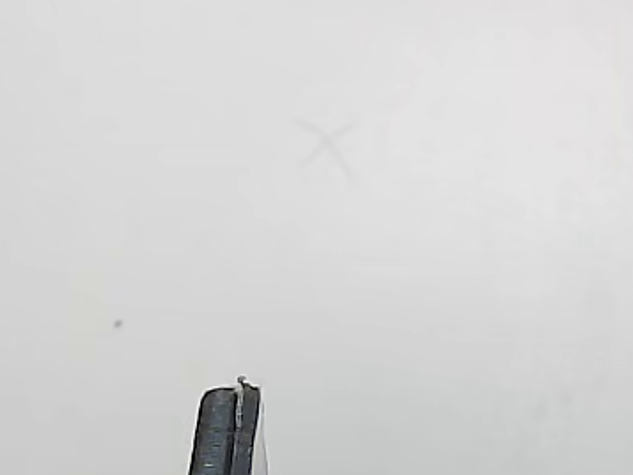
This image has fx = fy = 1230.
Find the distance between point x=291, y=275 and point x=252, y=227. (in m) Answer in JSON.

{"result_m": 0.012}

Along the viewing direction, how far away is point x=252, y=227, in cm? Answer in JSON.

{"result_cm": 23.0}

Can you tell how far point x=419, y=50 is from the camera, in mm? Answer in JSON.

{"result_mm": 244}

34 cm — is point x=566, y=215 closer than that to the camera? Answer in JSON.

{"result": true}

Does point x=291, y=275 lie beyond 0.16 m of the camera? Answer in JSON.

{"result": true}

